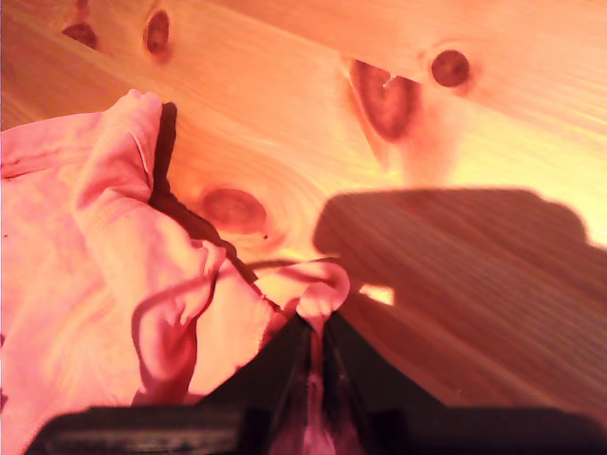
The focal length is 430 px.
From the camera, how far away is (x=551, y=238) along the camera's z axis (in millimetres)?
146

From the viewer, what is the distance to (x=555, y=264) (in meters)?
0.14

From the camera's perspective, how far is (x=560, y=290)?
143 millimetres

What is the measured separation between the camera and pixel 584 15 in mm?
153

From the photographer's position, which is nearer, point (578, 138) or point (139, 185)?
point (578, 138)

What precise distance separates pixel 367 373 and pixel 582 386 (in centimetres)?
9.0

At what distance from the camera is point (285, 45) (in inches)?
7.79

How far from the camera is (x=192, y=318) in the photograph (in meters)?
0.17

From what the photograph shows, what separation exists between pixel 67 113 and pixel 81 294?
0.360ft

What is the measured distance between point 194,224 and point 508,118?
0.14 metres

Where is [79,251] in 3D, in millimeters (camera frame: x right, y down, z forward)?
(-108, 11, 203)

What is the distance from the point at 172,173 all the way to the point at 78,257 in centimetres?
5.8

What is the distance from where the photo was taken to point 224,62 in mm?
209

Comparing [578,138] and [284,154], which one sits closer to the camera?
[578,138]

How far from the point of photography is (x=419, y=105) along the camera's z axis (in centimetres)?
17.0

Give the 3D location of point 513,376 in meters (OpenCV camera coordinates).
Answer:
(0.068, 0.050, 0.144)

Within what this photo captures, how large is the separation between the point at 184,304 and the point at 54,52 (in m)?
0.19

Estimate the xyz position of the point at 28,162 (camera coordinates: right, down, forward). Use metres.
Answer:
(-0.141, -0.033, 0.218)

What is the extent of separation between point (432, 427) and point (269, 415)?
29mm

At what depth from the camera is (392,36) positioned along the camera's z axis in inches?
7.05
